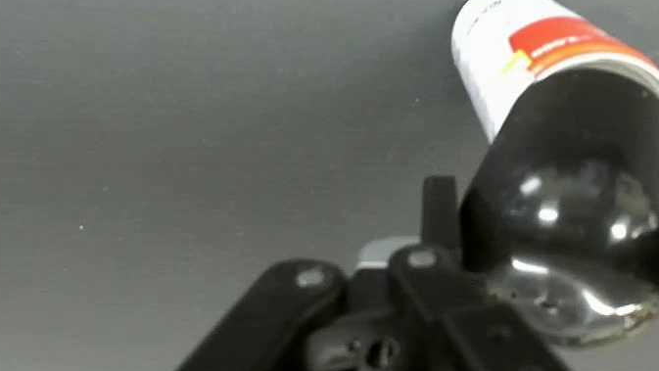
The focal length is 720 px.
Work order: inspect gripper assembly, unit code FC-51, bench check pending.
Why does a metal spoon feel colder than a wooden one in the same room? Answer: Metal conducts heat away from your hand faster than wood does.
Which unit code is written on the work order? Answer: FC-51
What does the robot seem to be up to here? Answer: It seems to be reaching toward or handling an object lying on a grey surface, though the exact goal isn't clear.
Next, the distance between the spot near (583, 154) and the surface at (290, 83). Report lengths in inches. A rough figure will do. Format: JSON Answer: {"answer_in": 8}
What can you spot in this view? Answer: There is a black gripper, a rounded white, red and black object with a glossy end, and a plain grey surface.
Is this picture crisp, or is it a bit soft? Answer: It is rather soft and blurry, with fine details and printing hard to make out.
